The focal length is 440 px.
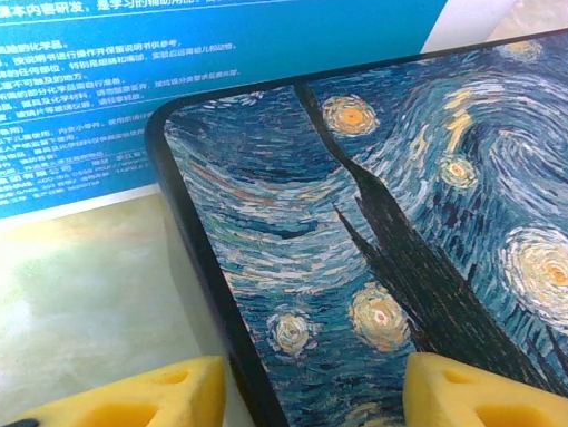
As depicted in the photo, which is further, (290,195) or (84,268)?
(84,268)

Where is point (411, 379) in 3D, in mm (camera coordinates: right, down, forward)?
(27, 35, 90)

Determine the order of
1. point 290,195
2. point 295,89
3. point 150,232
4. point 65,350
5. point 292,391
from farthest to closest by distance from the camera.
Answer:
point 150,232, point 65,350, point 295,89, point 290,195, point 292,391

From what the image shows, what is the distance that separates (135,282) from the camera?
0.599 feet

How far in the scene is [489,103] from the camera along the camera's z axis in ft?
0.462

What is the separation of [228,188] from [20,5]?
63 millimetres

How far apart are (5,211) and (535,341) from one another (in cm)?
17.6

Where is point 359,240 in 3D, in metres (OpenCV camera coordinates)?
(0.019, 0.007, 0.107)

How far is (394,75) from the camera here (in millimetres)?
142

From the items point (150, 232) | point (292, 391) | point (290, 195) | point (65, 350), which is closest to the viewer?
point (292, 391)

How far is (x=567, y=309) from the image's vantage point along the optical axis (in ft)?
0.340

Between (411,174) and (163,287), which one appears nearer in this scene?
(411,174)

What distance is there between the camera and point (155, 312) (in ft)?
0.582

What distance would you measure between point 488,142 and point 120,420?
121mm

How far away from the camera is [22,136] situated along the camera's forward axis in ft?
0.446

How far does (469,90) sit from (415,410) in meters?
0.105

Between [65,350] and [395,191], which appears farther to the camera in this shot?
[65,350]

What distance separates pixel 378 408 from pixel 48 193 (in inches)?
5.45

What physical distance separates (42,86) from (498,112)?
0.451 feet

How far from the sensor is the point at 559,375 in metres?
0.095

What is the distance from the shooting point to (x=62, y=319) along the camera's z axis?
0.171m

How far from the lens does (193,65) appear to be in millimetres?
138

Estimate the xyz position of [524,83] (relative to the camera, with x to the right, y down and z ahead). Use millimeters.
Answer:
(85, -46, 150)
